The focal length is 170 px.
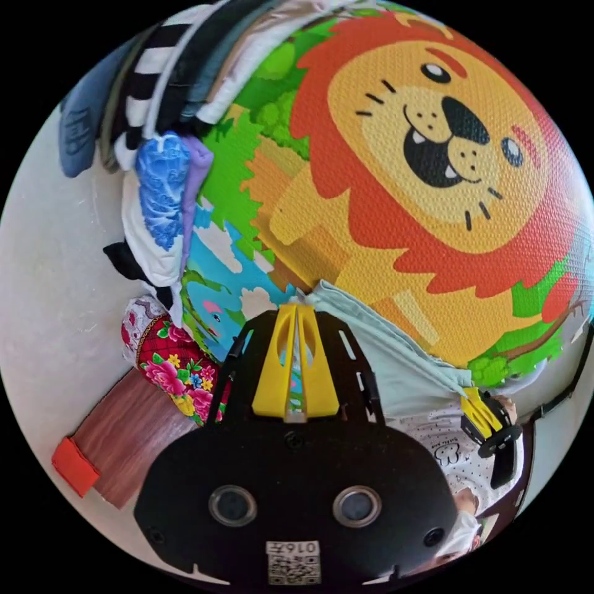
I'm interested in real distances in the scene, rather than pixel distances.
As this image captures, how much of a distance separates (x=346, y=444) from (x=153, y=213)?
37.5cm

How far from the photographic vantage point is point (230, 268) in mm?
374

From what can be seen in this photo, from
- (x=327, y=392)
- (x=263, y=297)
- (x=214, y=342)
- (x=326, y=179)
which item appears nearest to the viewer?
(x=327, y=392)

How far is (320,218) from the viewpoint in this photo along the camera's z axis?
0.711 feet

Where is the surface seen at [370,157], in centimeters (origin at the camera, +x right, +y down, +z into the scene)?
(7.9, -15.9, 14.3)

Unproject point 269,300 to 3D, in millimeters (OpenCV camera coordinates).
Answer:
(-62, -4, 369)

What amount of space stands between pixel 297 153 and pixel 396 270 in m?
0.200

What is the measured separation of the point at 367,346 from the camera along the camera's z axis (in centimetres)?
28.2

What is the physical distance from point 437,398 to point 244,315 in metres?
0.512

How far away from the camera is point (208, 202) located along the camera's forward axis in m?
0.294

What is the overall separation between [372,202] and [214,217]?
30.0 centimetres

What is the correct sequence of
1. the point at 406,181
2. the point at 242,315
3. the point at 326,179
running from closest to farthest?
the point at 406,181
the point at 326,179
the point at 242,315

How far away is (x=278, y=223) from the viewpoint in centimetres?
25.4

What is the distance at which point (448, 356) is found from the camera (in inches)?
8.56

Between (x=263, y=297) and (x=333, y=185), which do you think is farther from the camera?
(x=263, y=297)

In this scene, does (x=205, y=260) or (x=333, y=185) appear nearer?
(x=333, y=185)

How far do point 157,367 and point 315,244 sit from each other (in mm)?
1143

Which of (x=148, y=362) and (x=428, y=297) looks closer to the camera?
(x=428, y=297)

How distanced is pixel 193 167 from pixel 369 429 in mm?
365

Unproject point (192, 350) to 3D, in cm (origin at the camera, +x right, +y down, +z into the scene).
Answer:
(-59.1, 27.0, 84.9)

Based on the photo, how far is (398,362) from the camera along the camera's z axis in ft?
0.884

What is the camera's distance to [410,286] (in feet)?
0.665

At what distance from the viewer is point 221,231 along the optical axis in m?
0.325
